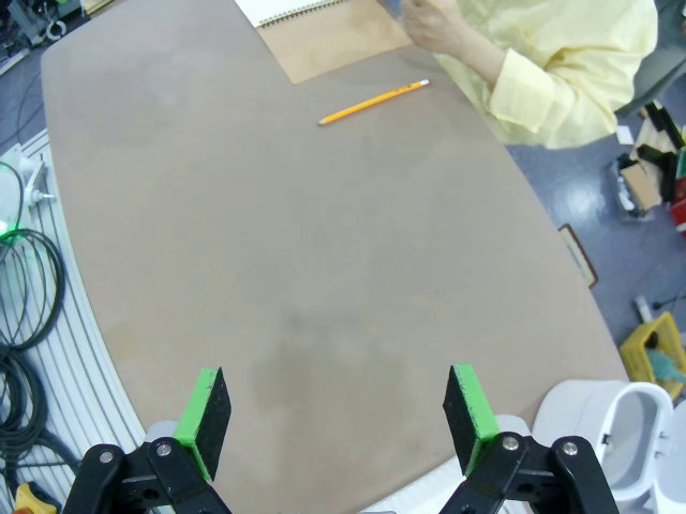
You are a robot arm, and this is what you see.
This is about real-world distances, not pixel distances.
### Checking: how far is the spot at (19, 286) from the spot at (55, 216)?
approx. 14.9 cm

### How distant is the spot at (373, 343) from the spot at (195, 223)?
approx. 25.7 cm

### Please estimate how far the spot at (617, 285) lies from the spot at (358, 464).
approx. 162.6 cm

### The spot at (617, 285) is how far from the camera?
approx. 146.7 cm

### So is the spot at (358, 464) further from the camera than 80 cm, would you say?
no

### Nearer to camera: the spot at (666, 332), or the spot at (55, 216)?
the spot at (55, 216)

